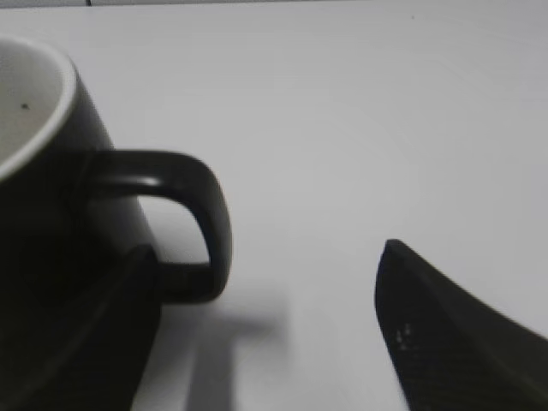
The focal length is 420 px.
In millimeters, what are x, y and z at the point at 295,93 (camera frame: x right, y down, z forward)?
(12, -58, 253)

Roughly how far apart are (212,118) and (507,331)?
189 millimetres

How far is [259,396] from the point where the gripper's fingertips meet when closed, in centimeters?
4.3

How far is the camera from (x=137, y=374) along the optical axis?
0.10 metres

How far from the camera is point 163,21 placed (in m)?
0.32

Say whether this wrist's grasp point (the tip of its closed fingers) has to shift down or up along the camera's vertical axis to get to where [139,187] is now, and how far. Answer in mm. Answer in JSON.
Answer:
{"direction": "up", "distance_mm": 26}

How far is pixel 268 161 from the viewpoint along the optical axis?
0.693 ft

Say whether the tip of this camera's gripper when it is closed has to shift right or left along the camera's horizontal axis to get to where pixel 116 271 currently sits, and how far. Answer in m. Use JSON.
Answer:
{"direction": "left", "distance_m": 0.037}

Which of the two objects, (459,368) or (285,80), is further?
(285,80)

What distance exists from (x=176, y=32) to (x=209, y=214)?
0.24m

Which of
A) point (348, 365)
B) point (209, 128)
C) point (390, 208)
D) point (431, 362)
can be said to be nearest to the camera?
point (431, 362)

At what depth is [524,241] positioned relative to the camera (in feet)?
0.58

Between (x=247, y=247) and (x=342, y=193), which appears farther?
(x=342, y=193)

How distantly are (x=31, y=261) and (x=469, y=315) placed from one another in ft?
0.30

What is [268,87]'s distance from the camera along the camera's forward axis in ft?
0.84

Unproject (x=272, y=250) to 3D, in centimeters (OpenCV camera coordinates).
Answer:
(-0.1, 2.5, 17.3)

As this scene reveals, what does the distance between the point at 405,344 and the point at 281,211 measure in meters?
0.09

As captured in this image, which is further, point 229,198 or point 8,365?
point 229,198

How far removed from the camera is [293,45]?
0.29 meters

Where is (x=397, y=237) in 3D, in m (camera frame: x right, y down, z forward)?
(0.052, 0.020, 0.178)

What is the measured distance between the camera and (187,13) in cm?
32.9

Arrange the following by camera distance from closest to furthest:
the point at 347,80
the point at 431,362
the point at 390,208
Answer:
the point at 431,362
the point at 390,208
the point at 347,80

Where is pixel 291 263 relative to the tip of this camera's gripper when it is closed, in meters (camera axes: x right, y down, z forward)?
(0.007, 0.004, 0.048)

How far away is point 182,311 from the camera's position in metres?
0.15

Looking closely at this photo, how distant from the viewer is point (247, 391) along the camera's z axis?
0.445 feet

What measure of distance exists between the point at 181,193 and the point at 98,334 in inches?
1.33

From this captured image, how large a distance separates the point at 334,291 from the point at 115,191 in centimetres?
9.5
